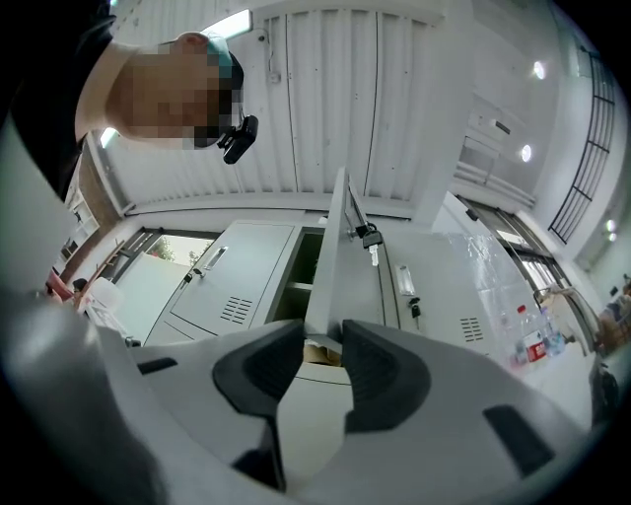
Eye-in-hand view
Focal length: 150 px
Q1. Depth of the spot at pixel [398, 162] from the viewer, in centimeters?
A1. 123.3 centimeters.

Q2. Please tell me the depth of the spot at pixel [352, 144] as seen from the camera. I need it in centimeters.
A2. 121.1 centimeters.

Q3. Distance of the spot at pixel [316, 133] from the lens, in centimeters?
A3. 119.0 centimeters.

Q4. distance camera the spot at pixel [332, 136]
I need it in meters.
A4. 1.187 meters.

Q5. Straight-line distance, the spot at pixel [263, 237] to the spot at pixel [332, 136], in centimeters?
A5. 124.6 centimeters.

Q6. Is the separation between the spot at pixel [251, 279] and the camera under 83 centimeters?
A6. Yes.

